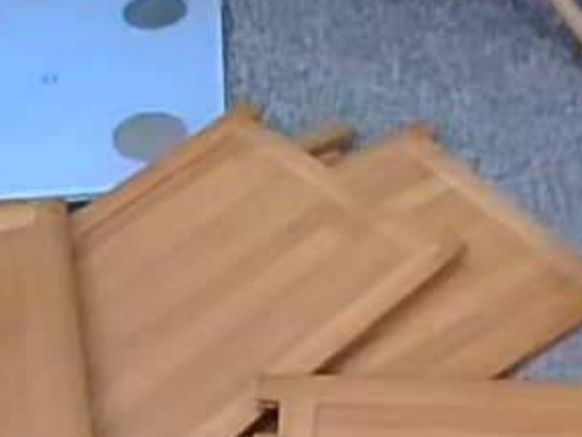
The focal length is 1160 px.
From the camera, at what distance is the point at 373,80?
0.994 meters

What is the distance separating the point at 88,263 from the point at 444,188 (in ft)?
0.884

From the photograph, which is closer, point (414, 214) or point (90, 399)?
point (90, 399)

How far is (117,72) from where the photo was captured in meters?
0.975

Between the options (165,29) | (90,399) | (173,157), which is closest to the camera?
(90,399)

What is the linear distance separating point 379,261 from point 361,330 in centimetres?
6.1

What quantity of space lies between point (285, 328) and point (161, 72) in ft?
1.005

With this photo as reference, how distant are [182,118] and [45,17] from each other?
0.638 feet

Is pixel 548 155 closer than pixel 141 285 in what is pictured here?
No

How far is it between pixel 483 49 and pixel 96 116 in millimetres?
342

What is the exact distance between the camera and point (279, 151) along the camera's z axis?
2.917 ft

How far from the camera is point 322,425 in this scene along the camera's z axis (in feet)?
2.285

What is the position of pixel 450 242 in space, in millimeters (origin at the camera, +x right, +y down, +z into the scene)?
(111, 17, 819)

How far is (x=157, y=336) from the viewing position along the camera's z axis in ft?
2.457

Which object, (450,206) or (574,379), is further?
(450,206)

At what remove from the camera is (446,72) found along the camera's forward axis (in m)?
0.999

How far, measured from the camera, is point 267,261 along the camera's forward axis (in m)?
0.806

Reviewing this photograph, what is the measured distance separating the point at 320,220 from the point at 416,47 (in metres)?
0.262

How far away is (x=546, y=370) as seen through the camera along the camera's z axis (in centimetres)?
75.8

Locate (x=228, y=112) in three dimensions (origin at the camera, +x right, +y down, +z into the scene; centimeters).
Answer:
(-5.1, -8.6, 94.1)

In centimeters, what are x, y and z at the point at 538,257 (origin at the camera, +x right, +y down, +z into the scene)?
(17.1, 2.7, 81.6)

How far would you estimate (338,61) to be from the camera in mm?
1014

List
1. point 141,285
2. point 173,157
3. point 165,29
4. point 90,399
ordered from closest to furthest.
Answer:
point 90,399
point 141,285
point 173,157
point 165,29
